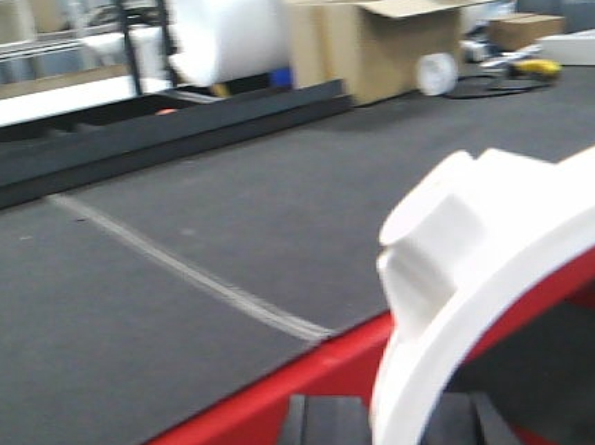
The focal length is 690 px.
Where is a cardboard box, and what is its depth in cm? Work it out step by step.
Location: (518, 29)
Endpoints: (489, 31), (563, 31)
Size in pixels = 563 - 489 = 74 px
Real size ≈ 24.1 cm
Distance from the camera = focal length · real size / size in pixels = 690 · 24.1 / 74 = 224.7 cm
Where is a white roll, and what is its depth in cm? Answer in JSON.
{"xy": [231, 36], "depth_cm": 187.9}
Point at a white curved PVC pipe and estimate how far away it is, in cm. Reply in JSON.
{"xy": [490, 223], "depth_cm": 10.0}
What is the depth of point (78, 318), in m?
0.84
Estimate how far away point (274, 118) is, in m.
1.59
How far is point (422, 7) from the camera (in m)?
1.64
